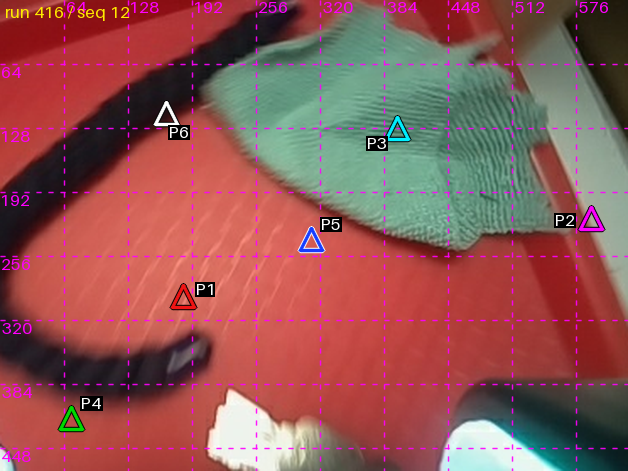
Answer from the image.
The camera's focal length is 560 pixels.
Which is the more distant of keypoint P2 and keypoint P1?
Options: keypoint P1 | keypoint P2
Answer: keypoint P2
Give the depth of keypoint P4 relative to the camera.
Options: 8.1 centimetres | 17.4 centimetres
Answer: 17.4 centimetres
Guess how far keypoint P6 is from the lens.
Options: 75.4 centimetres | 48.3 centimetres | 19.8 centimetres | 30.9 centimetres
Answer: 19.8 centimetres
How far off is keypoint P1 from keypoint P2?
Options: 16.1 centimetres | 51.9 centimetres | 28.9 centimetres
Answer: 16.1 centimetres
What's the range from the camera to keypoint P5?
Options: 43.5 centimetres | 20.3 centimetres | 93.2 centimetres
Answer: 20.3 centimetres
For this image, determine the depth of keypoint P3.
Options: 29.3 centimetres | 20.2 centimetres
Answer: 20.2 centimetres
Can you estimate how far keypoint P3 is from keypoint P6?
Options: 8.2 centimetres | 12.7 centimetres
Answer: 8.2 centimetres
